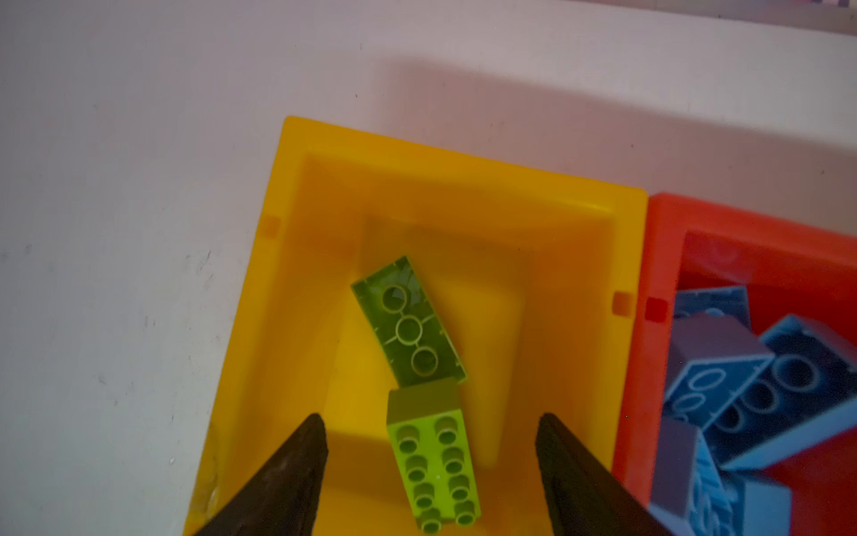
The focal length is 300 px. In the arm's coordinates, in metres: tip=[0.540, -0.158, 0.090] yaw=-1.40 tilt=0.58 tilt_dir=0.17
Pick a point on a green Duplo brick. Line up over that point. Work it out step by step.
Green Duplo brick: pixel (433, 468)
Going straight down, the gripper lands at: (428, 401)
Error right in the picture ≈ 0.002 m
Error up in the picture ≈ -0.027 m
Picture right, in the arm's axes = (cos(yaw), sin(yaw)) = (cos(-1.40), sin(-1.40)) = (0.170, -0.985)
Picture up, in the arm's axes = (-sin(yaw), cos(yaw)) = (0.985, 0.170)
Move = error right × picture right + error up × picture up = 0.002 × (0.170, -0.985) + (-0.027) × (0.985, 0.170) = (-0.026, -0.007) m
Goal = tip + move = (0.540, -0.158) + (-0.026, -0.007) = (0.514, -0.165) m
Length of the move = √((-0.026)² + (-0.007)²) = 0.027 m
Lined up already (within 0.02 m)? 0.027 ≥ 0.02, so no
